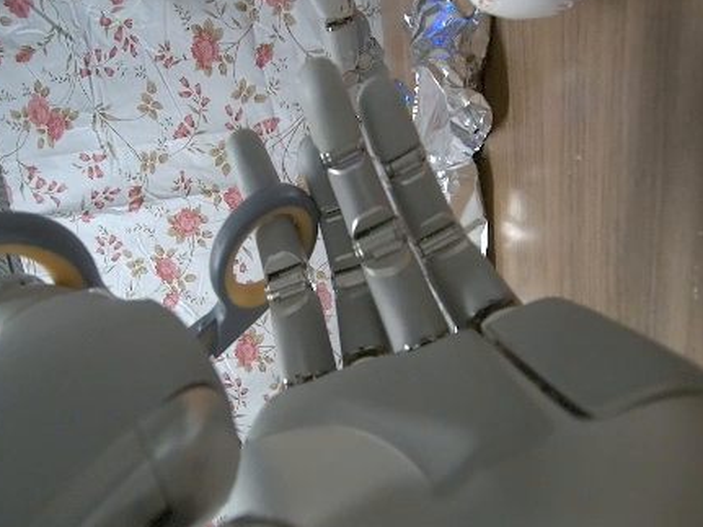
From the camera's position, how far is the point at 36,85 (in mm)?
698

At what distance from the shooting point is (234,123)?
2.431 feet

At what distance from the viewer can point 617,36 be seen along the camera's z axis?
7.21 inches

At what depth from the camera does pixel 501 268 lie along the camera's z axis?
324mm

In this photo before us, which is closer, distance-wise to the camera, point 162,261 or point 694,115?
point 694,115

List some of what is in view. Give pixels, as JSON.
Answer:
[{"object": "foil", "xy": [447, 88]}]

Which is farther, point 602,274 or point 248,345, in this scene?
point 248,345

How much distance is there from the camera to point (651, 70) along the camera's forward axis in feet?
0.552

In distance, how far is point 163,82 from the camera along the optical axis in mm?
713

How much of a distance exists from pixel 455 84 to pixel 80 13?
32.58 inches

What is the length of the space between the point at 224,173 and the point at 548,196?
64.8 centimetres

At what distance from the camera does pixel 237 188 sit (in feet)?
2.416

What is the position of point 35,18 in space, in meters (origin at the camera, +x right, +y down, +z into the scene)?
(-0.658, -0.468, 0.685)

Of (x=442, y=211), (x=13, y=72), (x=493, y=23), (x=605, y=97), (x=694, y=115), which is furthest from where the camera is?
(x=13, y=72)

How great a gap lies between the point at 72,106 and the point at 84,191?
162 millimetres

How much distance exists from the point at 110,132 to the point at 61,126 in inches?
4.25

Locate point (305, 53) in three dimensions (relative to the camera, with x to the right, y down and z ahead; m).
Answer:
(-0.096, -0.387, 0.728)

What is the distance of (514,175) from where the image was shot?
0.936ft
